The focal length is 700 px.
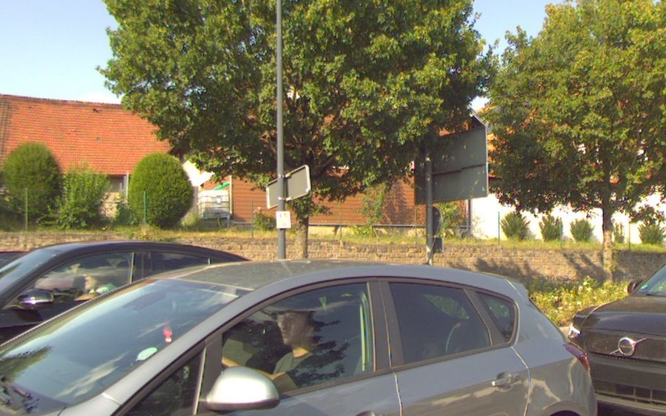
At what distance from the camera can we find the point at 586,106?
17920mm

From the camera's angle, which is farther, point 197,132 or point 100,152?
point 100,152

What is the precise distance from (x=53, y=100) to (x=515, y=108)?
111ft

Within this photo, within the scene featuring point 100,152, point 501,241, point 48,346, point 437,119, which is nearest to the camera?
point 48,346

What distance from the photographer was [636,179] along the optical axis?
17.5 metres

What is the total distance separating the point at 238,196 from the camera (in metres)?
26.3

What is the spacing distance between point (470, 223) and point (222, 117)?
60.8 feet

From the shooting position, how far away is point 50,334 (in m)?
3.37

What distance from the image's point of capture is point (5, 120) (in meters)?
40.4

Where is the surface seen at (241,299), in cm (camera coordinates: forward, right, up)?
(274, -35, -34)

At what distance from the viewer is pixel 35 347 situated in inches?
131

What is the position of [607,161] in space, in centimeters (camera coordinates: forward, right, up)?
(1790, 719, 116)

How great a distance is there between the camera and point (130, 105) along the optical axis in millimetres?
14272

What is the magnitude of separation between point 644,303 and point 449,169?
9.59 meters

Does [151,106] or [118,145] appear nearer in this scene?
[151,106]

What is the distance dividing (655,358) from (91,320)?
13.7ft

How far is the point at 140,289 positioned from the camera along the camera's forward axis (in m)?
3.55

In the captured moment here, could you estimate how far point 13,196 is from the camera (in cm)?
2205

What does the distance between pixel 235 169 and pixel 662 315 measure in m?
10.3

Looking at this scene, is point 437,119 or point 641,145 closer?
point 437,119

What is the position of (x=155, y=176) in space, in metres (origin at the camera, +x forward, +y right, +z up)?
(22.82, -5.65, 0.93)

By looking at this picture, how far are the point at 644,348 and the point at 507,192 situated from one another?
1581 cm

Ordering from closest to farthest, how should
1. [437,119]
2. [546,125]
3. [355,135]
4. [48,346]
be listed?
[48,346]
[437,119]
[355,135]
[546,125]
